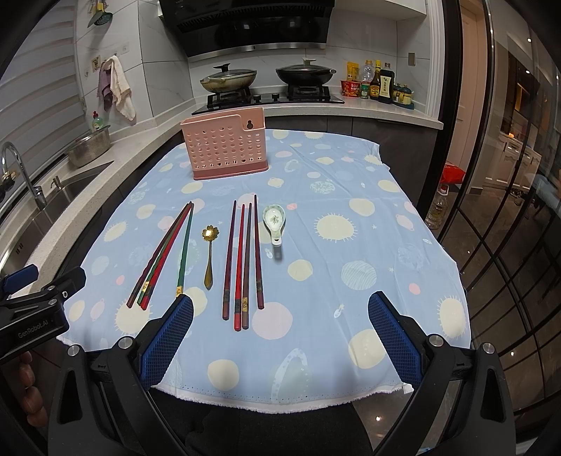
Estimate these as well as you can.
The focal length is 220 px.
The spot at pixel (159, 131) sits 74.7cm from the camera.
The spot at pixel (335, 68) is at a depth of 110.2cm.
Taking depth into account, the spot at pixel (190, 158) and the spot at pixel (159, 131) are 50.6cm apart.
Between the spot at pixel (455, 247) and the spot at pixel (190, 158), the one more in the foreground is the spot at pixel (190, 158).
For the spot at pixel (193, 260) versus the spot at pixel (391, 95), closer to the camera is the spot at pixel (193, 260).
